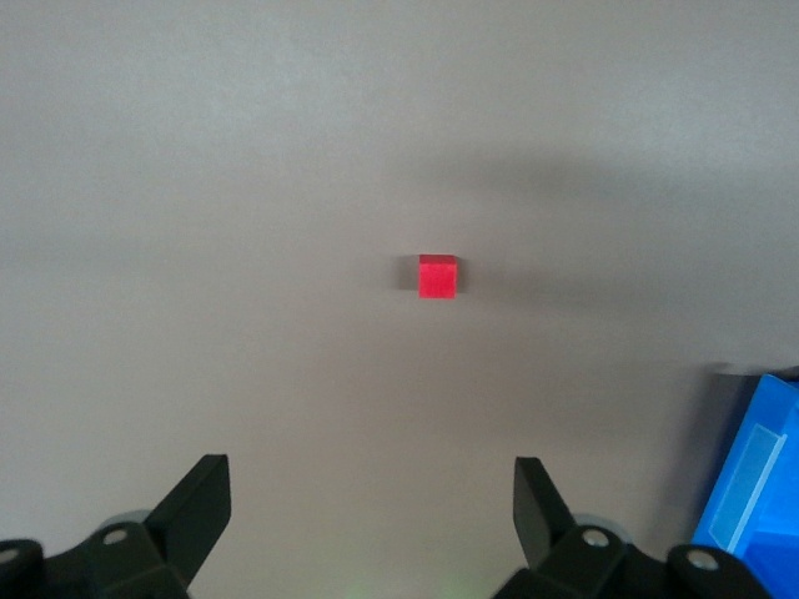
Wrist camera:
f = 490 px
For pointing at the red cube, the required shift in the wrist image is up.
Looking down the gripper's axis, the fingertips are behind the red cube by 29cm.
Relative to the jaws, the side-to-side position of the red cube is 4cm to the right.
